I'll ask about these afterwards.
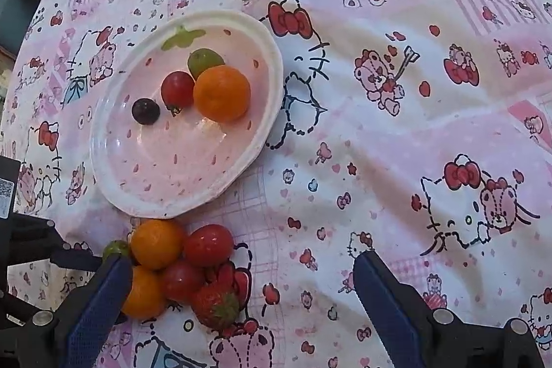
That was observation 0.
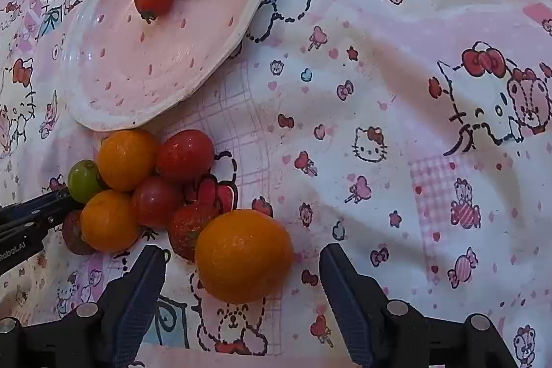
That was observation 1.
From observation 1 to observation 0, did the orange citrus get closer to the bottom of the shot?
no
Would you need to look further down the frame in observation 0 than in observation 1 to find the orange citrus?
no
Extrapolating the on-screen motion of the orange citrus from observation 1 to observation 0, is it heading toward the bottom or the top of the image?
the top
